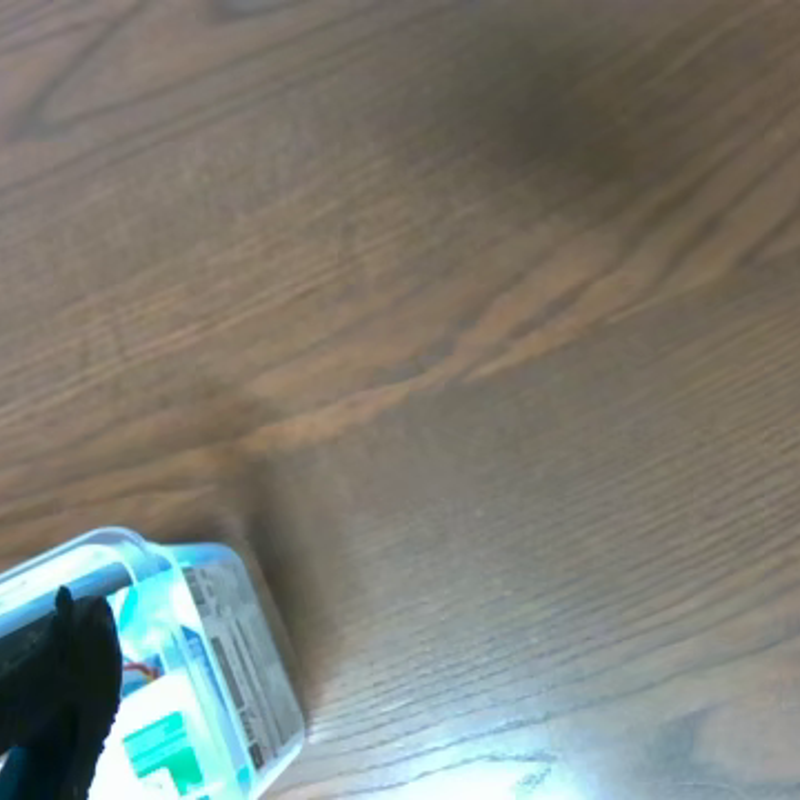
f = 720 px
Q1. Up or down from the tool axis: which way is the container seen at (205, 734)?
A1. Down.

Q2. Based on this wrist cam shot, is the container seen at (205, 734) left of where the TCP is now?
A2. Yes.

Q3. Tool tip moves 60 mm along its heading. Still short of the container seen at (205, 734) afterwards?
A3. Yes.

